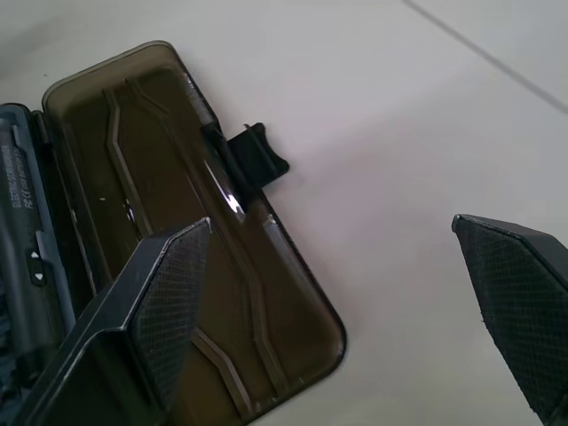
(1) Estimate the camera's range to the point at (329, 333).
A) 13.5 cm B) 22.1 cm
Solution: A) 13.5 cm
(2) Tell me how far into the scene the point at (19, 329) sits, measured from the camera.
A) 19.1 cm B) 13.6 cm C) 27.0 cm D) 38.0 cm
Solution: B) 13.6 cm
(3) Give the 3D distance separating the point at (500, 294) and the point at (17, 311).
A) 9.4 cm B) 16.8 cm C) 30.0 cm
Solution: B) 16.8 cm
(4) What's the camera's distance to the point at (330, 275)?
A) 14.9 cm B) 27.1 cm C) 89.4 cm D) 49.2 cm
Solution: A) 14.9 cm
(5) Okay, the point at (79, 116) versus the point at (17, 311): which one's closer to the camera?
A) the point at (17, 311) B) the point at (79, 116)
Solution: A) the point at (17, 311)
